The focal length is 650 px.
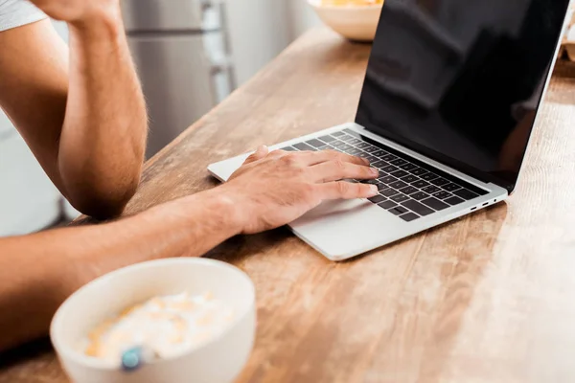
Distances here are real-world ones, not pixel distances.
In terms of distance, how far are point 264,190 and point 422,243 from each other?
0.20 metres

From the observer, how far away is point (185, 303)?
1.67 ft

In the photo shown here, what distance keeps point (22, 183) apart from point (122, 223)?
1.99 m

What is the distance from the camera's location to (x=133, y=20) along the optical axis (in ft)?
8.16

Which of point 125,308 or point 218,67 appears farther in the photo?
point 218,67

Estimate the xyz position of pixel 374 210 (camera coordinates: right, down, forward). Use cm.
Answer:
(10, 2, 78)

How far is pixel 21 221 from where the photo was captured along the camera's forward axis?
247 centimetres

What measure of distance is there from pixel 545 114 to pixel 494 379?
72 centimetres

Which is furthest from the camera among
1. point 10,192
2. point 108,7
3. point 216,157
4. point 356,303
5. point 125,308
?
point 10,192

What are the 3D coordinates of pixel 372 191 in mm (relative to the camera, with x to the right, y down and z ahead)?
(104, 1, 801)

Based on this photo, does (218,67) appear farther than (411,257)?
Yes

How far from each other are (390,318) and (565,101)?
75 centimetres

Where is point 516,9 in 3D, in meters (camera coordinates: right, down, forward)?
(0.28, -0.23, 0.81)

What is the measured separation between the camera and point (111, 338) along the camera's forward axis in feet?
1.58

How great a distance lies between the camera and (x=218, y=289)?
0.51 meters

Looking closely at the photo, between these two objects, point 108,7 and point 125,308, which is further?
point 108,7

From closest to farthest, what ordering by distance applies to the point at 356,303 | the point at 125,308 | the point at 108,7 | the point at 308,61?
the point at 125,308, the point at 356,303, the point at 108,7, the point at 308,61

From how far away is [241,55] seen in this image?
8.28 feet

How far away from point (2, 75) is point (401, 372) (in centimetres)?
78

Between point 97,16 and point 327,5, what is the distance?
33.8 inches

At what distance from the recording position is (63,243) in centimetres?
63

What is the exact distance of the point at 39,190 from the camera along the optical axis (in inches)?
101

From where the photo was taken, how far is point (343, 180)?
2.81 feet
